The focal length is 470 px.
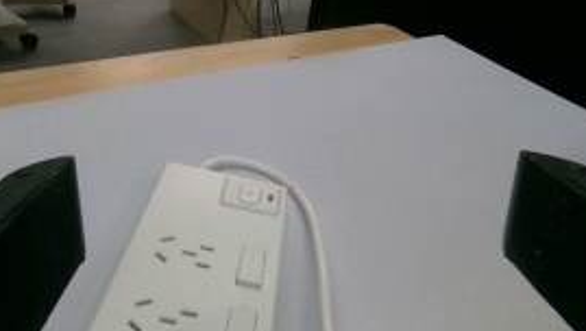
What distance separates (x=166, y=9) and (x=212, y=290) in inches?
84.32

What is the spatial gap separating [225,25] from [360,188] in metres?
1.503

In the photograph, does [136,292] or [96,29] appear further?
[96,29]

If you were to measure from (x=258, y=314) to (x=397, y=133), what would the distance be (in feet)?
0.895

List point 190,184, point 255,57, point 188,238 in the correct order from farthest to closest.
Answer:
1. point 255,57
2. point 190,184
3. point 188,238

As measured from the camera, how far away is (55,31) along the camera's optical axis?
1.777m

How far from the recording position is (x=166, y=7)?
2170 mm

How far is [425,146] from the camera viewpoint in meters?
0.456

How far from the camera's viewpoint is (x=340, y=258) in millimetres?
321

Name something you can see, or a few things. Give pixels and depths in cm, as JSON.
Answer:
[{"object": "strip", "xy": [197, 310], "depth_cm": 23.5}]

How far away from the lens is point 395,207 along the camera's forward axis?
0.375 meters

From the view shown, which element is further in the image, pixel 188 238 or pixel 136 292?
pixel 188 238

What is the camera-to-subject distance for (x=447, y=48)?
2.217 ft

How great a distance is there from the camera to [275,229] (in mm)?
292

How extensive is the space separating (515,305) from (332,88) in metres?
0.278

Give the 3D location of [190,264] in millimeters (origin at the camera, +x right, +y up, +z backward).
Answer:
(-56, -54, -256)

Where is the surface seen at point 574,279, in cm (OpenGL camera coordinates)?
(4.7, -1.9, -8.5)

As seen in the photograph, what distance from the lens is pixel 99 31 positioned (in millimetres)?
1850
